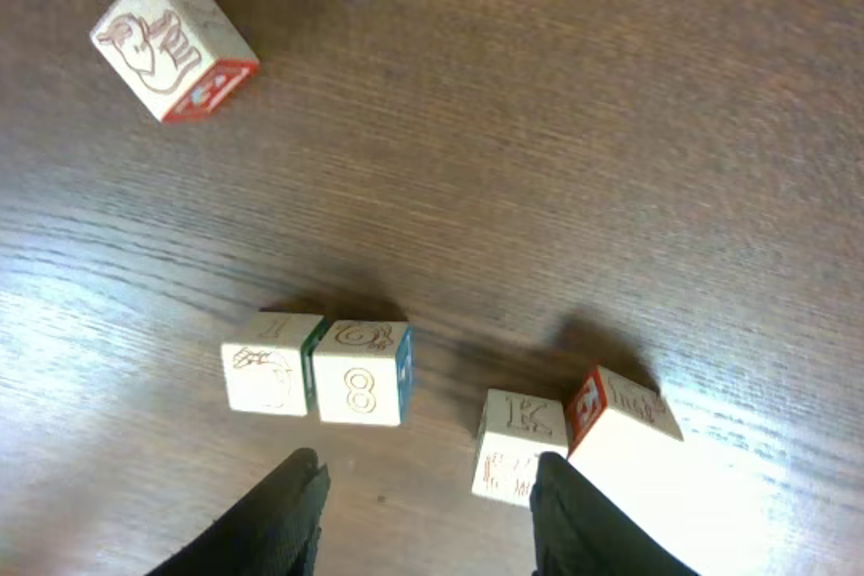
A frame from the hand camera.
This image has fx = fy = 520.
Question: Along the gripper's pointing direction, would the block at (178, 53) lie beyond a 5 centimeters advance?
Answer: yep

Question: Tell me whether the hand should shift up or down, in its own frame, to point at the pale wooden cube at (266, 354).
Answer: down

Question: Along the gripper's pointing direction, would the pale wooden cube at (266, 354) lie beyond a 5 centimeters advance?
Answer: yep

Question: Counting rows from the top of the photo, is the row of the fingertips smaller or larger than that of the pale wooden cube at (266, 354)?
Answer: larger

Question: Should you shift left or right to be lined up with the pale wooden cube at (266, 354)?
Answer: left

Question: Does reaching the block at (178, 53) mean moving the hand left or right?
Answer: left

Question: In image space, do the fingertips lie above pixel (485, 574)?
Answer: yep

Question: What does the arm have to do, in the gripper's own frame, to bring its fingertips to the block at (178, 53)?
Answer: left by 7.4 centimeters, up by 7.0 centimeters and forward by 9.7 centimeters

